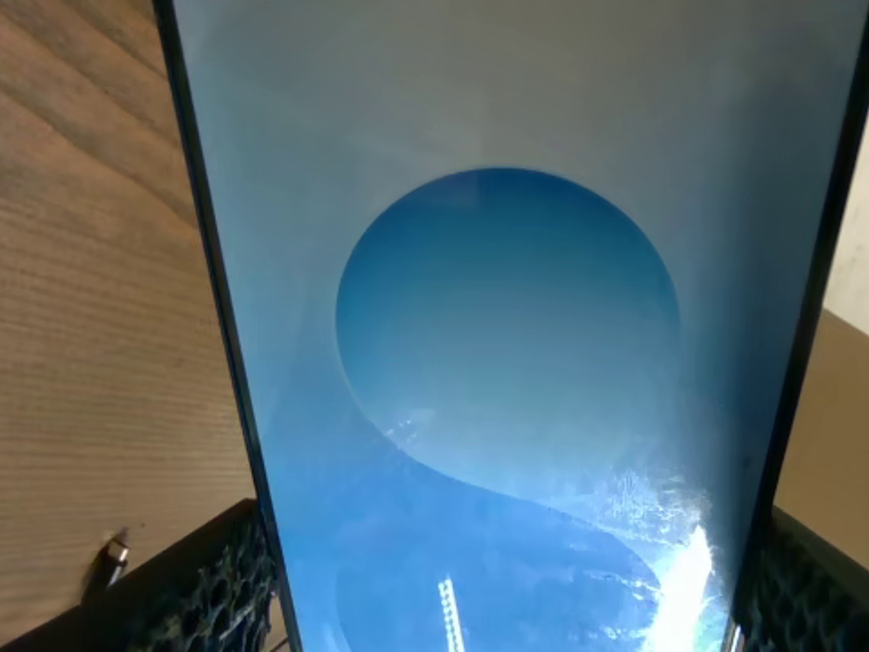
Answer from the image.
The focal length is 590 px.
Before approaching the phone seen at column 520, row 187, the arm must first move 2mm to the right and 56mm up.
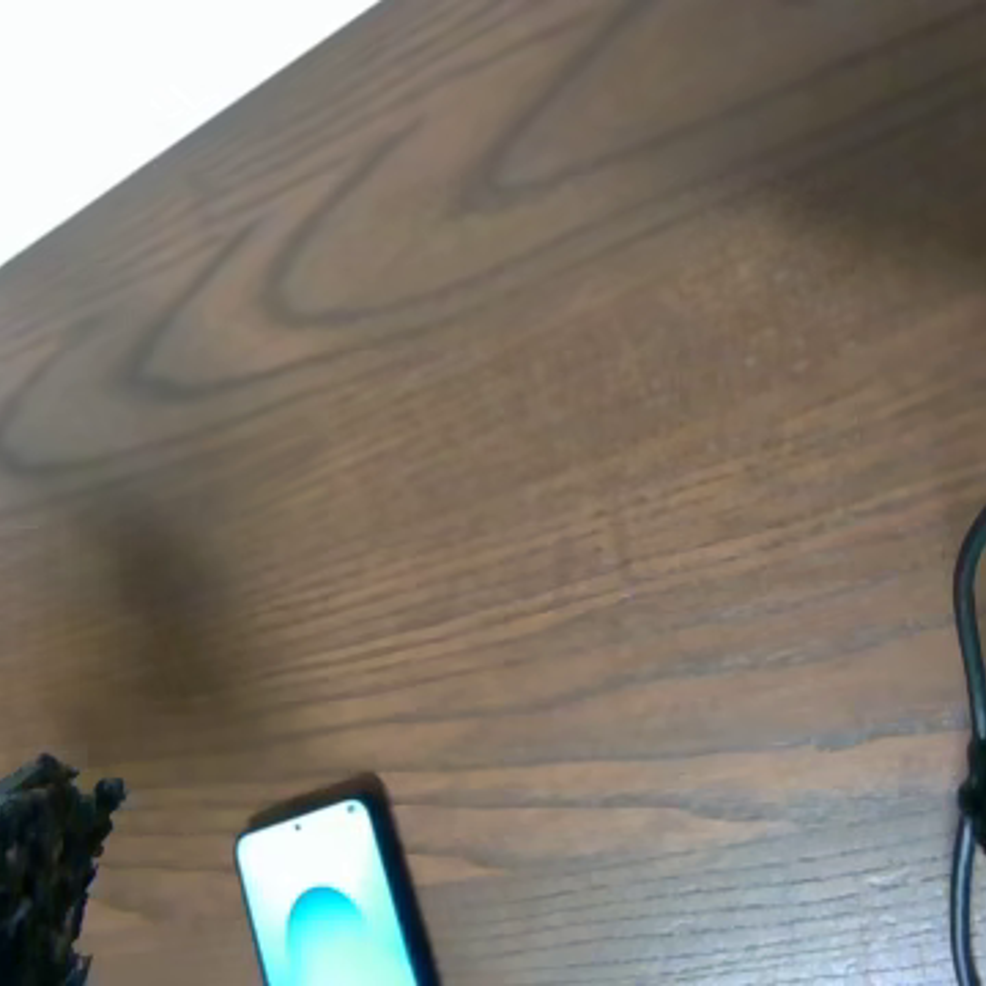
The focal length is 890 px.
Before approaching the phone, the arm must first move 61mm to the left and 212mm down.
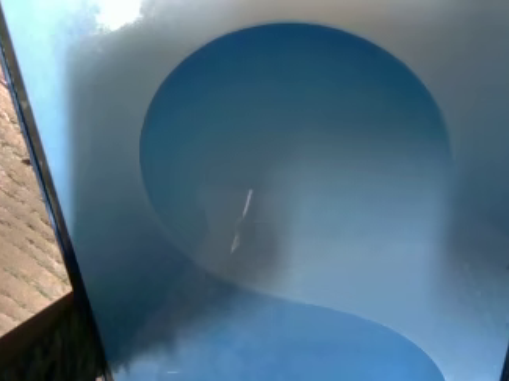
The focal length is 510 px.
Before approaching the phone, the arm must first move 1mm to the left and 56mm up.
